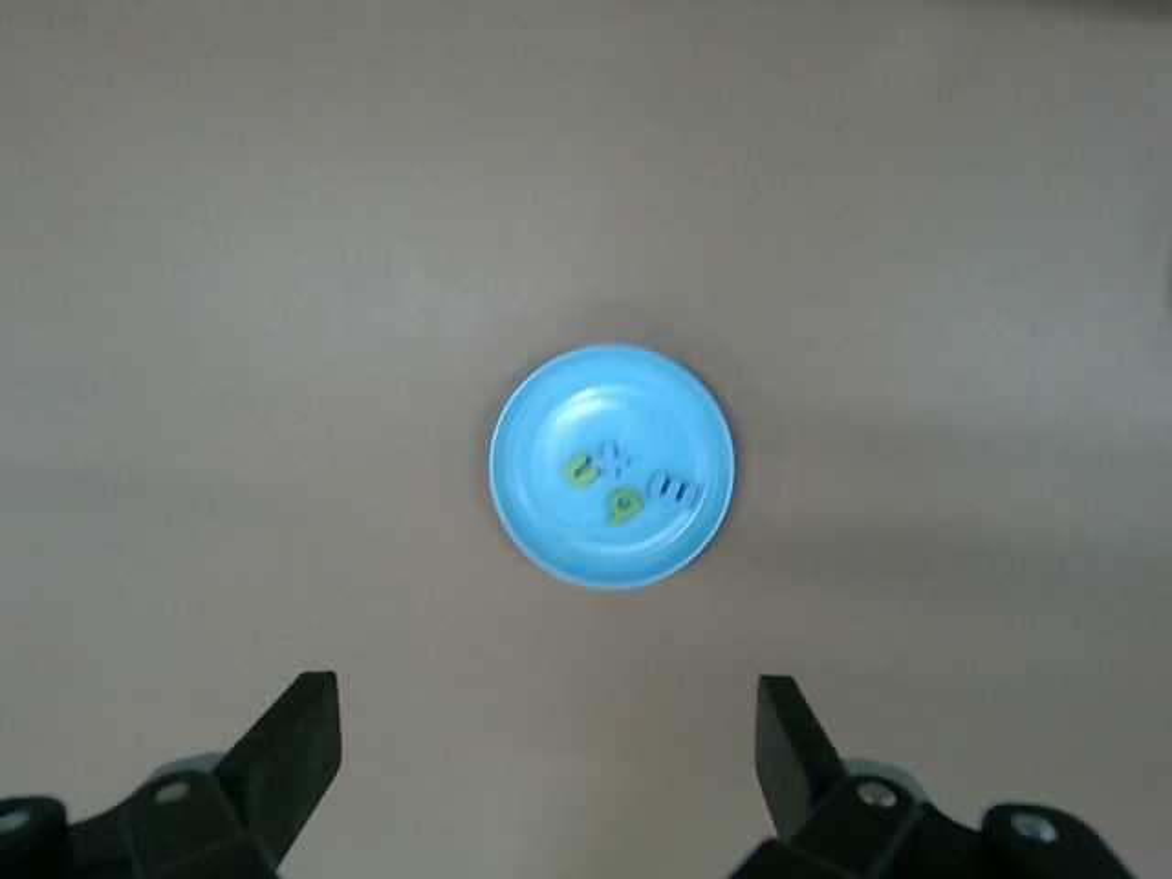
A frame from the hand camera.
Prompt: Find the blue plate and give the pixel.
Response: x=612, y=394

